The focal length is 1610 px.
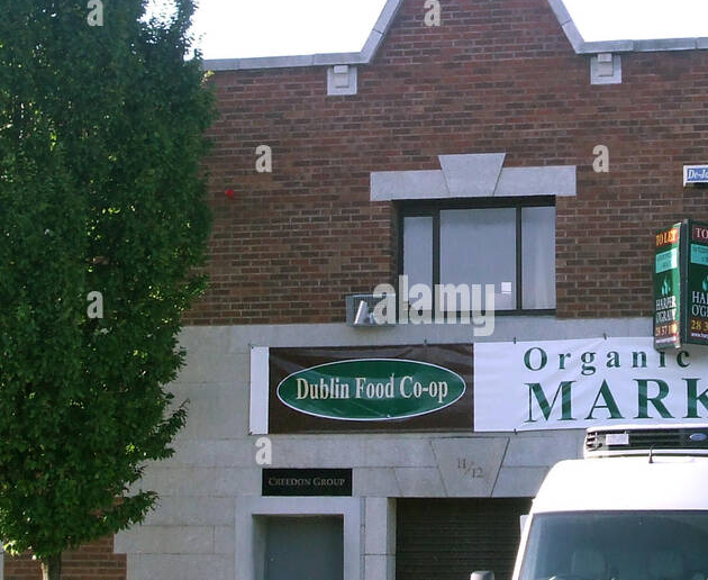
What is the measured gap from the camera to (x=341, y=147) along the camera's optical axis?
1760 cm

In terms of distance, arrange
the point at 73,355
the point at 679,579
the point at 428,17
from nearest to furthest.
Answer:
1. the point at 679,579
2. the point at 73,355
3. the point at 428,17

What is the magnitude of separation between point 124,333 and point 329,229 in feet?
10.1

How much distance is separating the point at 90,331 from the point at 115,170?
155 cm

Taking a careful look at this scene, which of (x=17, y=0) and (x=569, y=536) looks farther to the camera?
(x=17, y=0)

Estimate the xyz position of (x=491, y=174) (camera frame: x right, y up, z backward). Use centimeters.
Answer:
(146, 122, -1711)

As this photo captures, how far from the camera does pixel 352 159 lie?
17537mm

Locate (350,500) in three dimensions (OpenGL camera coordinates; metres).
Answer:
(-0.04, -2.23, -16.94)

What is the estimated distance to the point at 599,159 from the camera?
1690cm

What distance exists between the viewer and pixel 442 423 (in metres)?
16.8

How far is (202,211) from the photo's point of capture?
16.4m

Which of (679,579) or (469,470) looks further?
(469,470)

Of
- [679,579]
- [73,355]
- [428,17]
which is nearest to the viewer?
[679,579]

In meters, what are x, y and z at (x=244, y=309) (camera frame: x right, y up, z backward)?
(-1.18, -0.22, -17.51)

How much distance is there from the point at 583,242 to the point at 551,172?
0.83 m

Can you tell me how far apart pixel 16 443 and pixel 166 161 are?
3.03 meters

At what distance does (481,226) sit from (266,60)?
3013 millimetres

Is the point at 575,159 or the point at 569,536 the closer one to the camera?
the point at 569,536

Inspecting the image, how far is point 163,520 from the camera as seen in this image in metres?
17.3

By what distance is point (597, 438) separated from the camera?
42.1 feet

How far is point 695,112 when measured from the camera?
1678cm

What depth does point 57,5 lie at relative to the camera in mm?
15586

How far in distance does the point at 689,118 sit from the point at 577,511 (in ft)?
20.8
